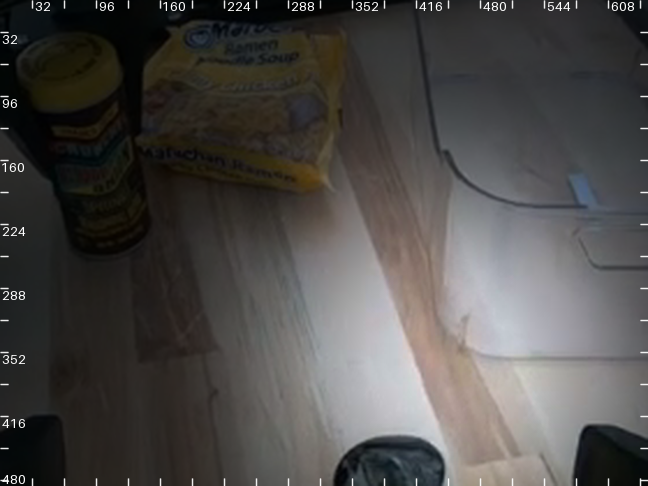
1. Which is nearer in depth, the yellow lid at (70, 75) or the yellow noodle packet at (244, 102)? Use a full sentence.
In this photo, of the yellow lid at (70, 75) and the yellow noodle packet at (244, 102), the one closer to the camera is the yellow lid.
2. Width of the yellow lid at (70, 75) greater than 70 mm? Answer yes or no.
No.
